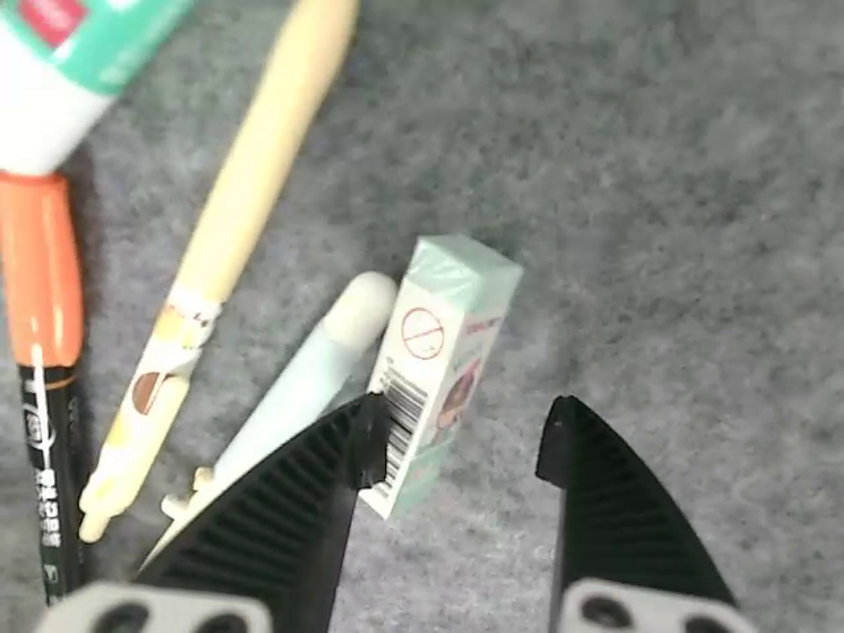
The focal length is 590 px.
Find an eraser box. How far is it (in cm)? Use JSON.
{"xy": [442, 358], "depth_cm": 10.8}
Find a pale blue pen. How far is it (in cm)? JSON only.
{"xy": [310, 383], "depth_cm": 12.5}
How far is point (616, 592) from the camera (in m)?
0.075
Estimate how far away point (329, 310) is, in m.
0.128
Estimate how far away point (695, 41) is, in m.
0.106
